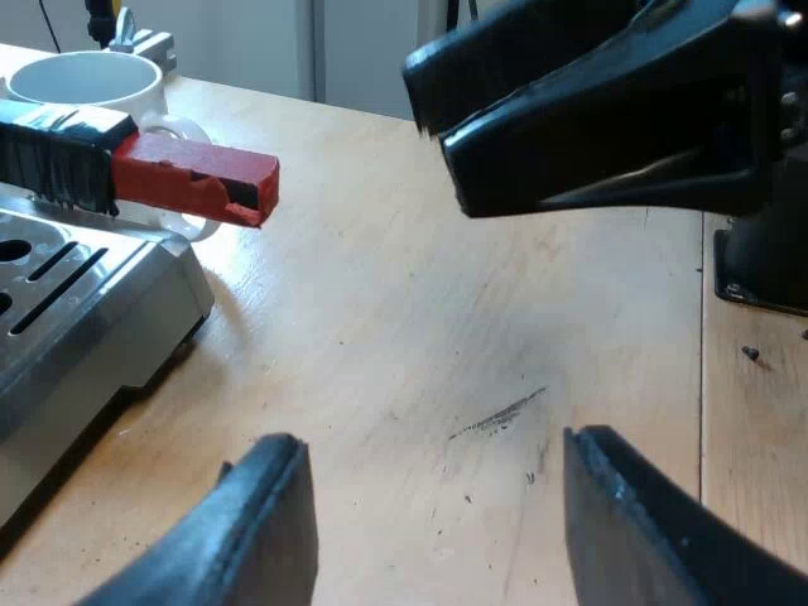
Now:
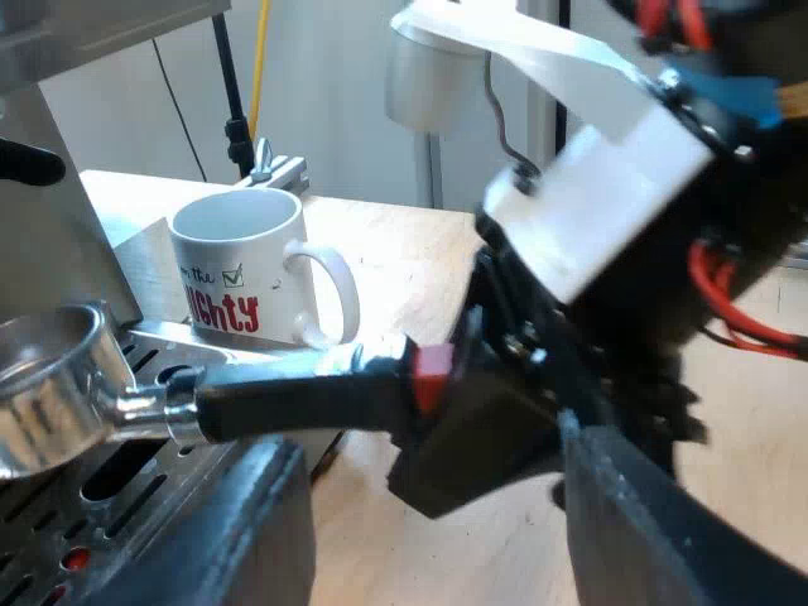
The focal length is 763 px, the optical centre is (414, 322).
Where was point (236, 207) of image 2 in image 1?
[87, 69]
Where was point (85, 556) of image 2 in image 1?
out of view
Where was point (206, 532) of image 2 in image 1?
on the gripper
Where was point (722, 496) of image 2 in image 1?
[579, 396]
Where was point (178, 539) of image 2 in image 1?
on the gripper
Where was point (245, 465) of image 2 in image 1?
on the gripper
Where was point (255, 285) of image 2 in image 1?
hidden
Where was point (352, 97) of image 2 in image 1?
out of view
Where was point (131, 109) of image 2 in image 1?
out of view
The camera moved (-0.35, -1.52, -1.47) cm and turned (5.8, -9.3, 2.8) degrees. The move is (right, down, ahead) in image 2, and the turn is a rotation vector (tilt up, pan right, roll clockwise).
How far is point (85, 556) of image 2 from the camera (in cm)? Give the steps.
Same point in image 1: out of view, so can't triangulate
Depth ≈ 29.6 cm
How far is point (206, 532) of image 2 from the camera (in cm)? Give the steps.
Same point in image 1: it moves with the camera, so can't triangulate
Depth ≈ 8.8 cm
